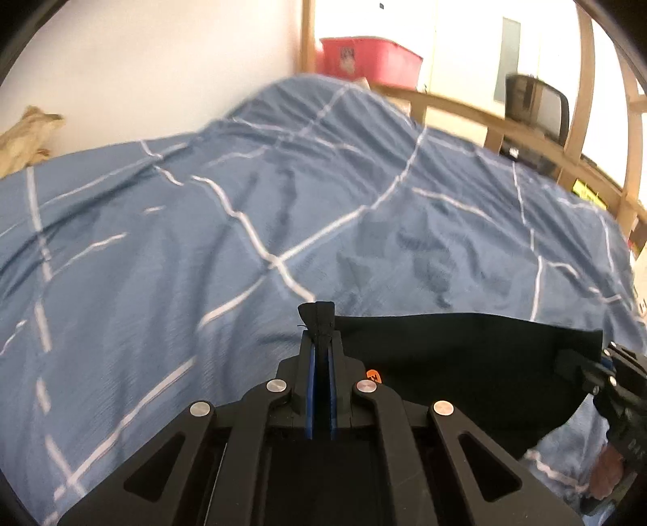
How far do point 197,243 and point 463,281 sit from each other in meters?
0.30

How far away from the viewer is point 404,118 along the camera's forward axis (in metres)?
0.60

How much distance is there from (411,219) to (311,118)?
0.48 m

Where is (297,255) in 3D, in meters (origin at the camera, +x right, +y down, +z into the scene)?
(-0.025, -0.021, 0.270)

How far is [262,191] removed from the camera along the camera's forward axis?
0.34 m

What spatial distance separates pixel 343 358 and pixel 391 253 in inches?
8.60

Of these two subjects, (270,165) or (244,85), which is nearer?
(270,165)

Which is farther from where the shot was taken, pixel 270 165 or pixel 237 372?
pixel 270 165

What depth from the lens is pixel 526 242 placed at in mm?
320

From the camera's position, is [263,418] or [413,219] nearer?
[263,418]

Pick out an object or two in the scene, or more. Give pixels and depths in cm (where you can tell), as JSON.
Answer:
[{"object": "dark chair", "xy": [537, 104]}, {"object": "wooden bed rail", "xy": [505, 125], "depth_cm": 48.6}, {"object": "red box", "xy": [368, 60]}]

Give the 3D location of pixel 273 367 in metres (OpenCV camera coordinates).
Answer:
(-0.037, 0.075, 0.189)

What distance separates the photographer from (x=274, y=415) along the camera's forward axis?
6.8cm

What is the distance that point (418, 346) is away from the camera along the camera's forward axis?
5.13 inches

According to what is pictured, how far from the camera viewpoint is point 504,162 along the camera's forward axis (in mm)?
486

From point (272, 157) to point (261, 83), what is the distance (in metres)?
0.63

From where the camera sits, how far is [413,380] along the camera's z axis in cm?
13.3

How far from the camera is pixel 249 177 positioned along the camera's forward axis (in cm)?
36.6
